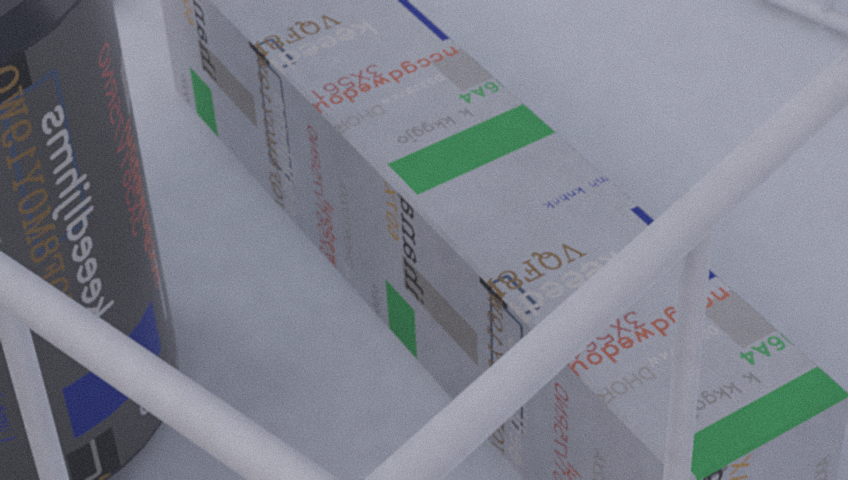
The distance from the camera to the surface at <429, 127> comes out to 36 centimeters.
Out of the surface at <451, 435> and the surface at <506, 136>, closest to the camera is the surface at <451, 435>.
The z-distance from the camera to the surface at <239, 78> is 40 centimeters.
Between the surface at <634, 472> and the surface at <159, 61>, the one more in the foreground is the surface at <634, 472>.
Straight-line distance, the surface at <634, 472> to the surface at <239, 78>: 14 centimeters.
The picture puts the surface at <553, 382> at a depth of 32 centimeters.
